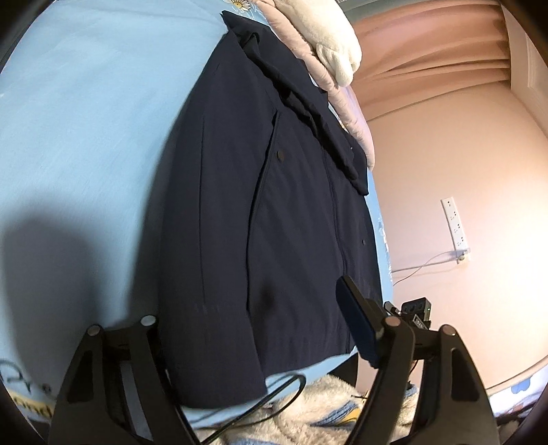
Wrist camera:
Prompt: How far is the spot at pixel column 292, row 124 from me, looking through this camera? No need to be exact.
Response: 27cm.

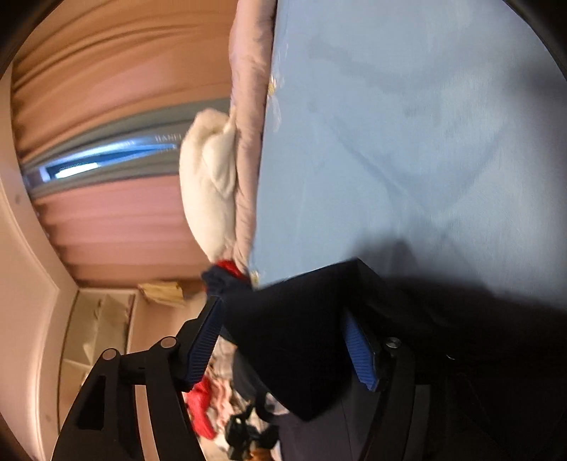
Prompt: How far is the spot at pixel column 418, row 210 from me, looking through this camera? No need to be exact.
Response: 9cm.

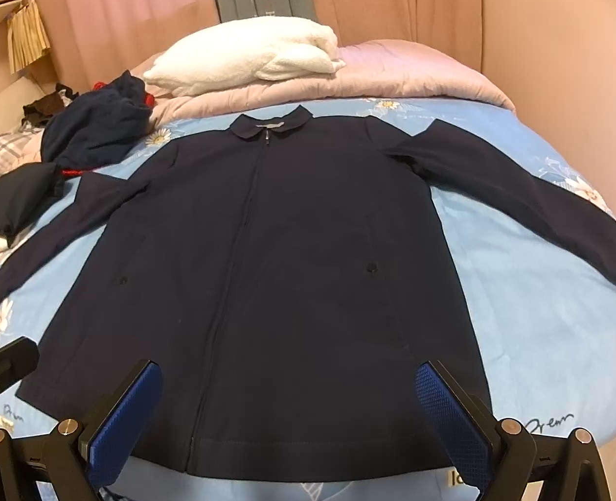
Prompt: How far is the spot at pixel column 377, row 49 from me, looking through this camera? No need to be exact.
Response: 83cm.

